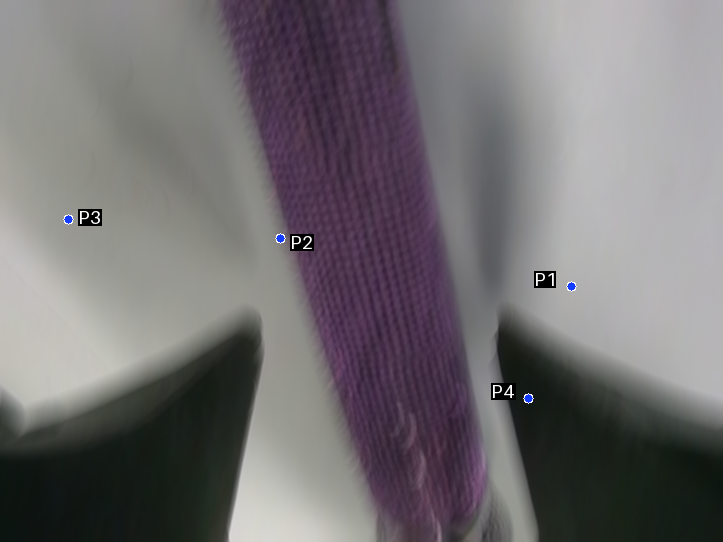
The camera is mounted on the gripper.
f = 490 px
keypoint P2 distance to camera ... 156 millimeters.
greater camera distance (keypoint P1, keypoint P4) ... Keypoint P1.
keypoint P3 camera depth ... 163 millimeters.
